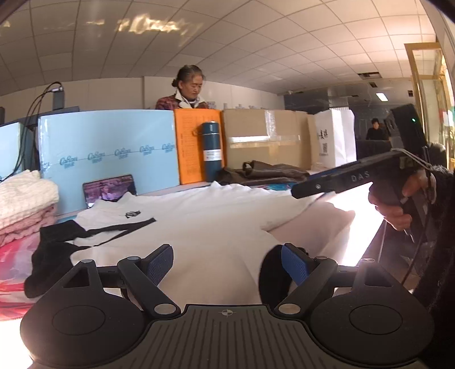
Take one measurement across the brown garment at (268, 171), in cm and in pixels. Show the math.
Actual size ≈ 29.0 cm
Edges: (216, 175), (303, 169)
Size in pixels = √((303 − 216)² + (175 − 169)²) = 87 px
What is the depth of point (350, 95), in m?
4.68
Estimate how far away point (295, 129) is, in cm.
88.0
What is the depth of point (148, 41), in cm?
252.2
